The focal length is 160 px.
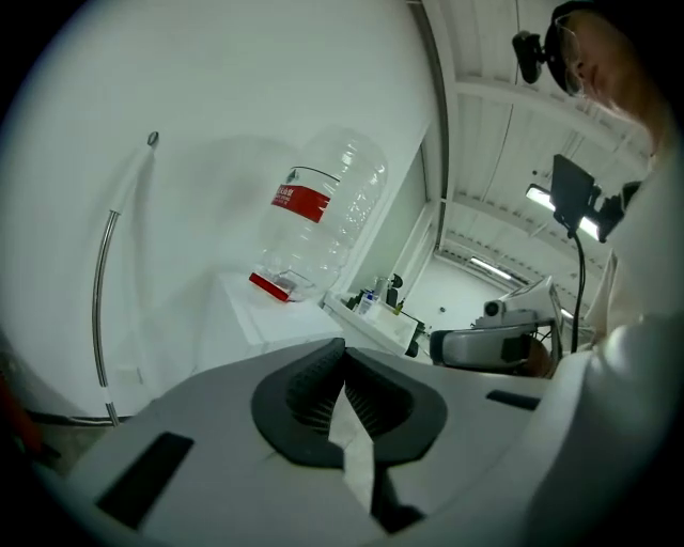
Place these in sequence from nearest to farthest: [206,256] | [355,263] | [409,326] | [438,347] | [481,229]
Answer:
[438,347] → [206,256] → [355,263] → [409,326] → [481,229]

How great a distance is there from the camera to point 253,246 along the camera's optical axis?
0.469m

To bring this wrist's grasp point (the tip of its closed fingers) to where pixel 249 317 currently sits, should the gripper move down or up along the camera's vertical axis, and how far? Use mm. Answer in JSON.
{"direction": "down", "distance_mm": 43}

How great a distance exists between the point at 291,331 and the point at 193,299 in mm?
339

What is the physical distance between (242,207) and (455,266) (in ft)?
19.974

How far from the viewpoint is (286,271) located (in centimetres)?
36.4

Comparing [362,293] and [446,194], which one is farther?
[446,194]

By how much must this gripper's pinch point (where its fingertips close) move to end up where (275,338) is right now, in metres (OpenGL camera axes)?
(-0.135, -0.077, -0.169)

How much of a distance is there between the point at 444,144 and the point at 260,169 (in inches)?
87.17

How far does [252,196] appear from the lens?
1.316ft

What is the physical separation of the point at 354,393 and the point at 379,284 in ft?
4.202

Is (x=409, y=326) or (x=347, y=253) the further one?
(x=409, y=326)

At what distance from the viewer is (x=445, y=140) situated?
4.622ft

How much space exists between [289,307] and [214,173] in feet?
1.266

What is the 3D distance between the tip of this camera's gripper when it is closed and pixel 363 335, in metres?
0.741

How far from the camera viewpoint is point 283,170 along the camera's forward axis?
43.3 cm

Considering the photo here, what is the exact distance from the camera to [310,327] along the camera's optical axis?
0.372 meters

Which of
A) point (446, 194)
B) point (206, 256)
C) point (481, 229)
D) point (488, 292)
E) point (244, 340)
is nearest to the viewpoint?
point (244, 340)

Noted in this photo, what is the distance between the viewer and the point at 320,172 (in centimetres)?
30.1

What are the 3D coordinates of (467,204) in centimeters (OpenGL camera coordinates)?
(214.1, 111.5, -225.6)

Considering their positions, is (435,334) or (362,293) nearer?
(435,334)

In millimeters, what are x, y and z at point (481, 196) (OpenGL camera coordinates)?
(2291, 1215, -2043)

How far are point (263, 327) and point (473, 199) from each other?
132.15 inches

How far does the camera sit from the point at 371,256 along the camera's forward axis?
5.011ft

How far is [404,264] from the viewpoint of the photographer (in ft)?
8.441

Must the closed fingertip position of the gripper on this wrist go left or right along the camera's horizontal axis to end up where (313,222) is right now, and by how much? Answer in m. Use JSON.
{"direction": "left", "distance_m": 0.066}

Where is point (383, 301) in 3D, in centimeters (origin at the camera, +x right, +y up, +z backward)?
(45.5, -36.4, -176.3)
